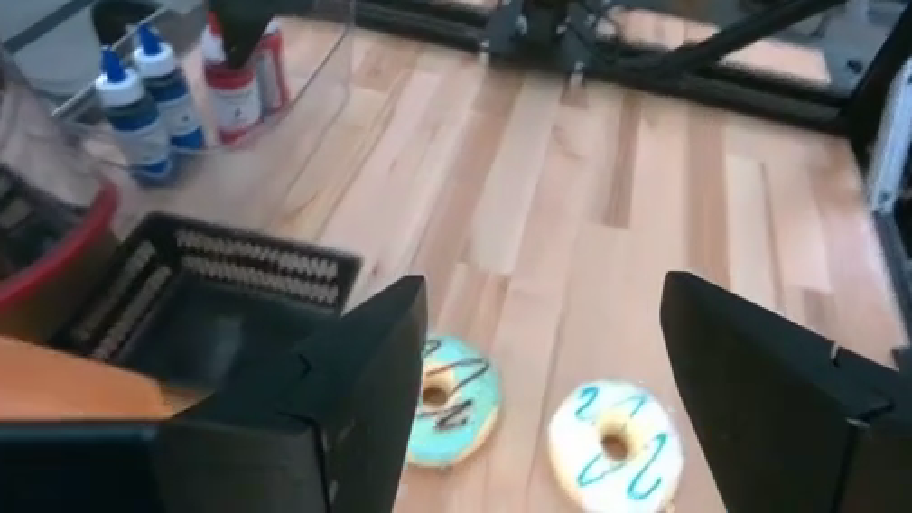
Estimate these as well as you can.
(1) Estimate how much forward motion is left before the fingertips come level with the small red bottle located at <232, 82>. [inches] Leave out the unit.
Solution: 13.5
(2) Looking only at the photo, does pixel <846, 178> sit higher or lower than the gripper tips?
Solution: Higher.
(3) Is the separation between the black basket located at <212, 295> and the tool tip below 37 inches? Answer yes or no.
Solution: Yes.
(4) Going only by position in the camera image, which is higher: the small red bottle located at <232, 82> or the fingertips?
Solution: The small red bottle located at <232, 82>.
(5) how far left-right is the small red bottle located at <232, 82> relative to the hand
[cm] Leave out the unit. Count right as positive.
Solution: -21.2
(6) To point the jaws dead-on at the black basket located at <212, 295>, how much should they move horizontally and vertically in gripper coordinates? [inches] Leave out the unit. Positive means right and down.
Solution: [-8.6, 6.2]
